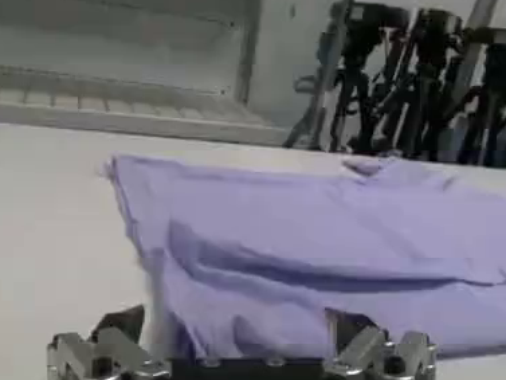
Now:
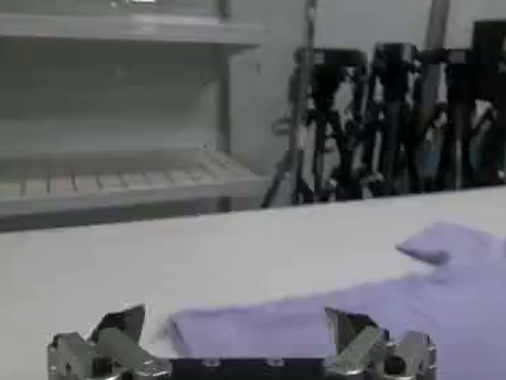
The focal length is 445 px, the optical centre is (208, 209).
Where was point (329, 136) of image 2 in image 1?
[354, 98]
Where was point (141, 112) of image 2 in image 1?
[161, 43]
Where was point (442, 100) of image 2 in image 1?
[477, 83]
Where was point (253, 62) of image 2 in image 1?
[287, 4]
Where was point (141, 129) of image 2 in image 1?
[158, 62]
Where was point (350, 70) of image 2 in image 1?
[389, 31]
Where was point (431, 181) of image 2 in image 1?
hidden
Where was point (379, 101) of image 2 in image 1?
[411, 72]
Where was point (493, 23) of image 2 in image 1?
out of view
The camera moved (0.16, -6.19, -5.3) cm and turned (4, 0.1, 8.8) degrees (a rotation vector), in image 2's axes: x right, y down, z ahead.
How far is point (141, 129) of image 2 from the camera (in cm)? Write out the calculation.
Same point in image 1: (158, 62)
Lens distortion: small
With the camera's turn undone = (158, 62) rotated by (-4, -0.1, -8.8) degrees = (139, 105)
Disparity in y = 105 - 129 = -24 px
Pixels from centre = 105 - 209 = -104 px
Depth = (focal length × move down - pixels from centre × move ahead) / disparity = (445 × (-6.19) - (-104) × (-5.3)) / (-24) = (-2754.55 - 551.2) / (-24) = -3305.75 / (-24) = 137.7 cm
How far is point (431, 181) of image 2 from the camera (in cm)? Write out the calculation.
Same point in image 1: hidden, so can't triangulate
Depth ≈ 162.0 cm
